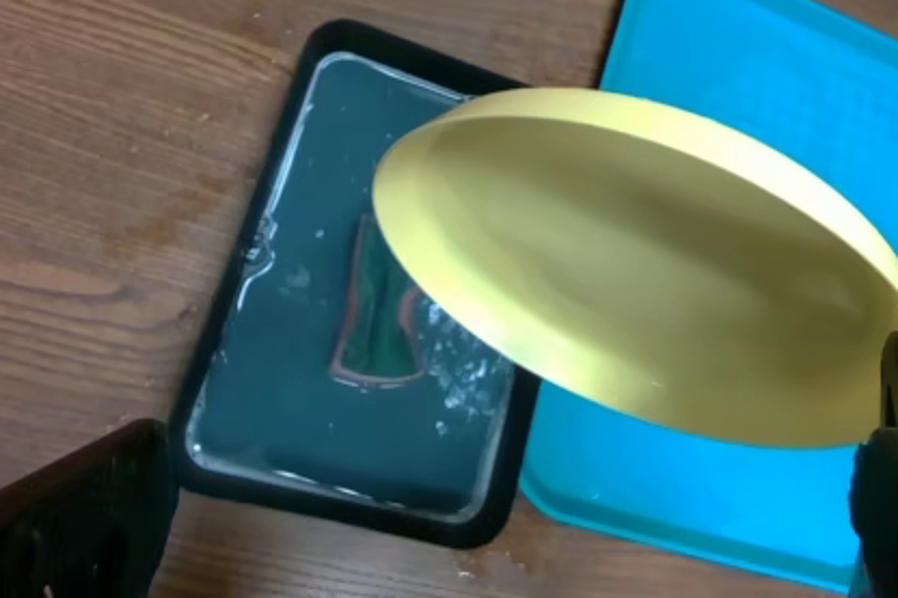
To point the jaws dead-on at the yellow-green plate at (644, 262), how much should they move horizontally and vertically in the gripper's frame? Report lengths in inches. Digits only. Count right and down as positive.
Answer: [1.8, 2.1]
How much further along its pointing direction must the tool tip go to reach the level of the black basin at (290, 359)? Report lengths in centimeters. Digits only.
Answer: 24.8
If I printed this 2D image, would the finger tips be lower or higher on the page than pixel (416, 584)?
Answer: higher
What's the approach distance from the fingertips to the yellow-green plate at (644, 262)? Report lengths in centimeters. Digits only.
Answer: 14.3
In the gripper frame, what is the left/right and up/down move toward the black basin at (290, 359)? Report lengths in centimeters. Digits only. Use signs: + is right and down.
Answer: [-12.8, 17.8]
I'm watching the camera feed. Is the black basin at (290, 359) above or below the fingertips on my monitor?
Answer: above
